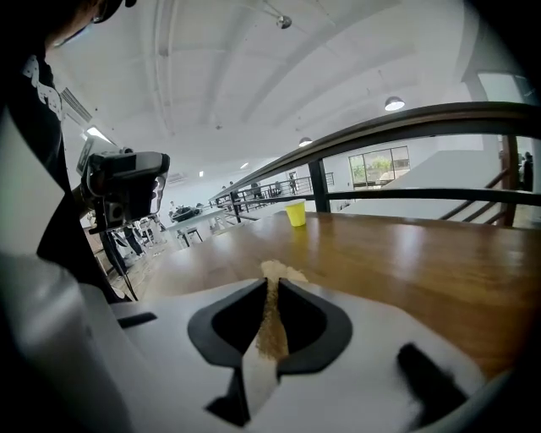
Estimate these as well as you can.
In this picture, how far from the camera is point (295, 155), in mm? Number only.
581
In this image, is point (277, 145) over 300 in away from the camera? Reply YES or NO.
NO
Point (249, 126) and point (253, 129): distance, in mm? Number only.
189
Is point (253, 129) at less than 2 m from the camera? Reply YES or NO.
NO
